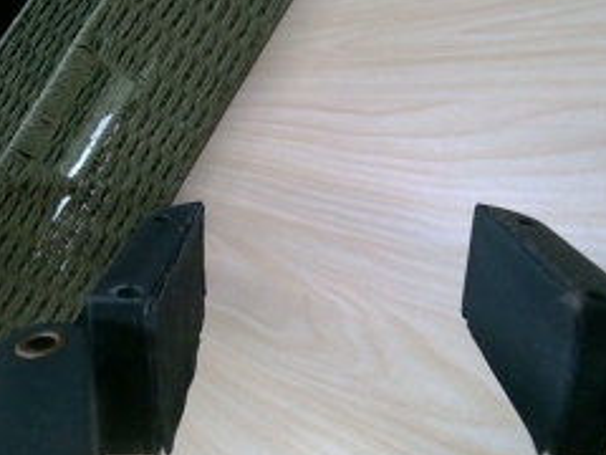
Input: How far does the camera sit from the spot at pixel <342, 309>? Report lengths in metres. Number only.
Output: 0.274
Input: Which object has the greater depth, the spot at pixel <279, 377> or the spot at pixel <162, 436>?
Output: spot at pixel <279, 377>
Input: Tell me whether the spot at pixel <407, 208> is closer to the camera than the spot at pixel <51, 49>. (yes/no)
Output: yes
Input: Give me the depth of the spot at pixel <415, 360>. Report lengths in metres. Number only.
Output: 0.238
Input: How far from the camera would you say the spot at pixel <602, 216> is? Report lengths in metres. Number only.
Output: 0.216
